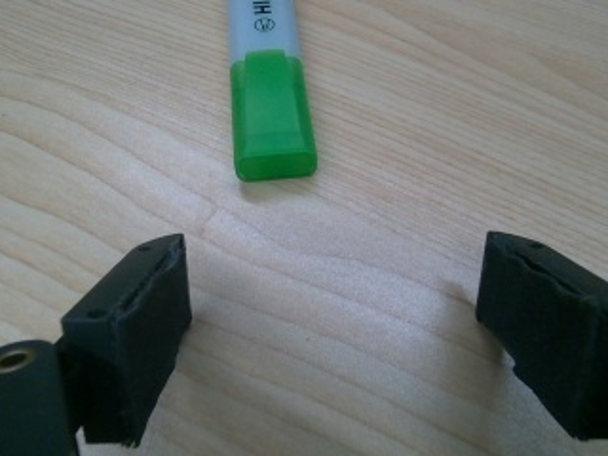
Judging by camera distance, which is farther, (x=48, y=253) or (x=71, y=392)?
(x=48, y=253)

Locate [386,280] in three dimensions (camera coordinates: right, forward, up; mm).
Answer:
(23, 113, -14)

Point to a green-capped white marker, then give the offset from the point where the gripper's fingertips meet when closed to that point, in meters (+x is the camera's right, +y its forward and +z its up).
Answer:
(270,86), offset (-0.017, 0.015, 0.050)

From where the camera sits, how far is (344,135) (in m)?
0.137

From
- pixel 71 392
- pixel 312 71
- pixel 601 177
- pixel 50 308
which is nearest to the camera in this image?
pixel 71 392

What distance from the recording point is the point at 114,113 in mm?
140

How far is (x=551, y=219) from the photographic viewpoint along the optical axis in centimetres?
12.4

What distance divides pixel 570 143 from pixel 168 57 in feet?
0.476

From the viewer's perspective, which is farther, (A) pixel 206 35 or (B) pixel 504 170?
(A) pixel 206 35

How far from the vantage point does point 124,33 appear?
16.1cm

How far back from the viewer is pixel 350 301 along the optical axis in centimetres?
11.1

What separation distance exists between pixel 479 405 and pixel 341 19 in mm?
146

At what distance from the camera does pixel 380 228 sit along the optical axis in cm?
12.1

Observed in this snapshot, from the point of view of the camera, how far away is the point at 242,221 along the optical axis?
0.398 feet

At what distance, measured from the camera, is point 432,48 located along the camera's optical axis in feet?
0.520

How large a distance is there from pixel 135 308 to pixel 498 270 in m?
0.069

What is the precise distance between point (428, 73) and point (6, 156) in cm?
14.7

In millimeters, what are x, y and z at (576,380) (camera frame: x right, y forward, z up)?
(43, 65, -24)
